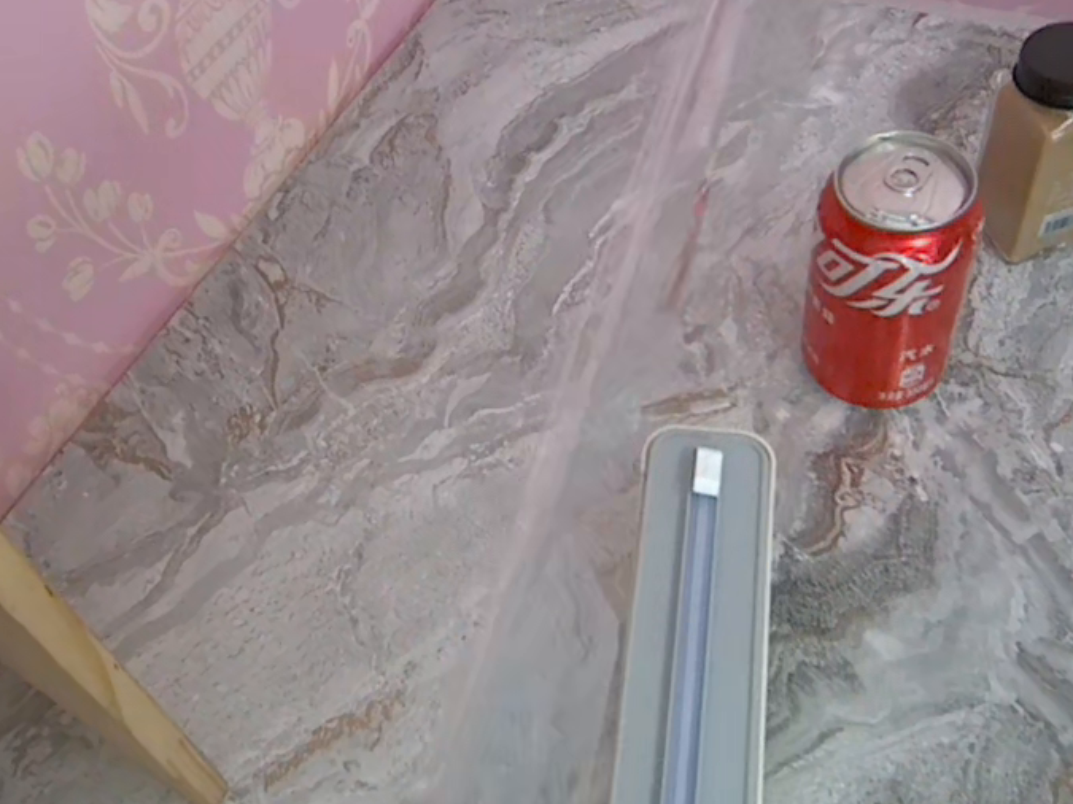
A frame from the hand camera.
How long is the red can, as best you can tell in centimetres? Number only.
11.9

